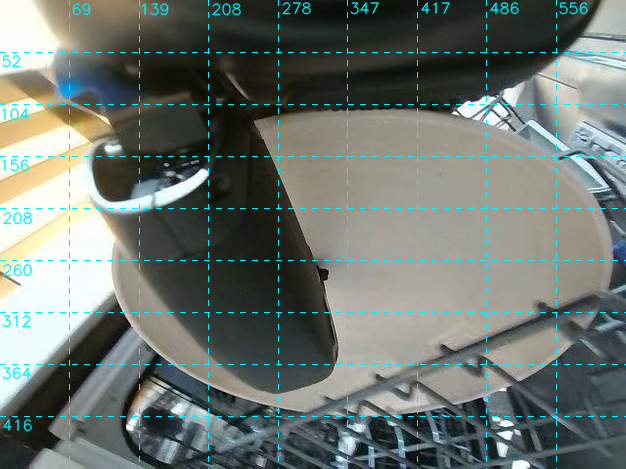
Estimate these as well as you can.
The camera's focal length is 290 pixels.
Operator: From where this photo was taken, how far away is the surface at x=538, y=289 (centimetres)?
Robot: 14.6 centimetres.
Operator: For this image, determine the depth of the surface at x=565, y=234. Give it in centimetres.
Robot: 11.8 centimetres.
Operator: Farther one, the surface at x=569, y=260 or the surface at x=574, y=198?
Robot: The surface at x=569, y=260.
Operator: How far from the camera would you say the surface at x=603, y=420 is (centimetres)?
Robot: 22.4 centimetres.
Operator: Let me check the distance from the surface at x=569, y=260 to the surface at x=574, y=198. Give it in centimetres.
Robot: 3.6 centimetres.
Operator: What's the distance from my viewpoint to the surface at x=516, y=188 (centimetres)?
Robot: 11.0 centimetres.
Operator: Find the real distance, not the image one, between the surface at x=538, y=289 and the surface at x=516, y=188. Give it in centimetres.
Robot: 6.6 centimetres.
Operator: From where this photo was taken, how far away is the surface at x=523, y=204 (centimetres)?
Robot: 11.6 centimetres.
